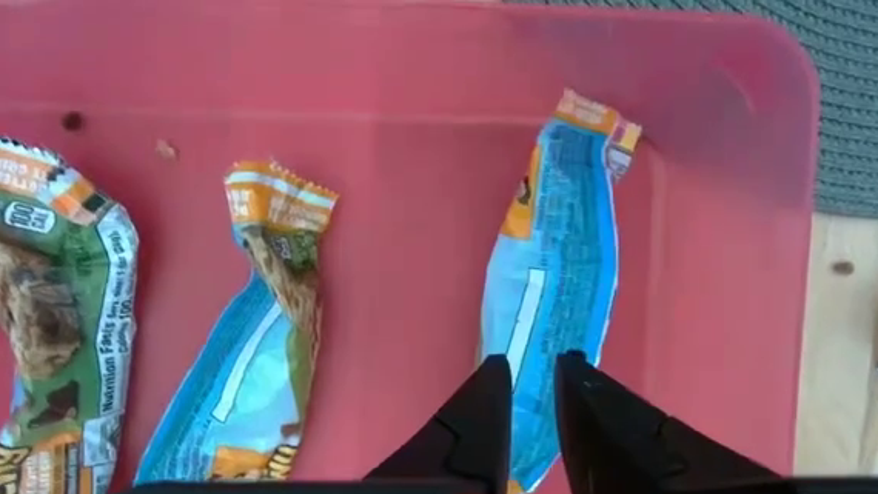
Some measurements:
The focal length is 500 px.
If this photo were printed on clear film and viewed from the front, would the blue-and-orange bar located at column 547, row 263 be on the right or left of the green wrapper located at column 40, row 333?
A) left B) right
B
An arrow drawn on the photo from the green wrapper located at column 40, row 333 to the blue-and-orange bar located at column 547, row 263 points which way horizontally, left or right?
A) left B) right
B
